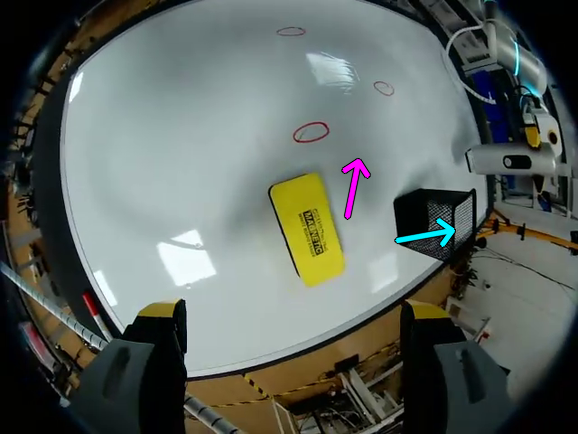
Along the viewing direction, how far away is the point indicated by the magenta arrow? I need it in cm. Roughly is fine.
Roughly 21 cm from the viewpoint.
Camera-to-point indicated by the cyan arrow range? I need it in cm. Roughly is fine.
Around 15 cm.
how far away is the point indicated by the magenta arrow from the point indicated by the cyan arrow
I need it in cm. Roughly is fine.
14 cm
